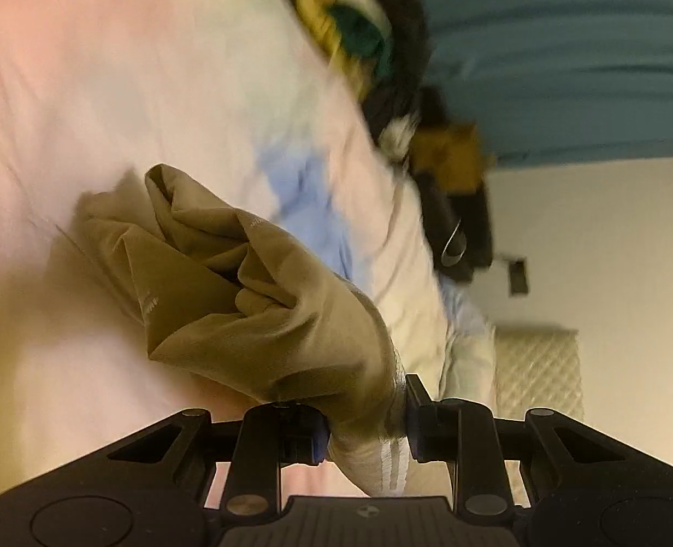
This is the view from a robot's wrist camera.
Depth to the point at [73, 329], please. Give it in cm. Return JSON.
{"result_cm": 18.9}
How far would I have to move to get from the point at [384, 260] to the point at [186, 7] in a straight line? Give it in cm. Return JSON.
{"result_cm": 48.6}
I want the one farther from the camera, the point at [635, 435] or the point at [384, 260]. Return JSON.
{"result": "point at [635, 435]"}
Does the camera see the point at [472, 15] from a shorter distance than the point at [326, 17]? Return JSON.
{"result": false}
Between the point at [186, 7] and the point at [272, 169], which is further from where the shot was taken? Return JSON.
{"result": "point at [272, 169]"}
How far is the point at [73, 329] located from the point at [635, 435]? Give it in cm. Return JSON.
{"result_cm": 172.2}
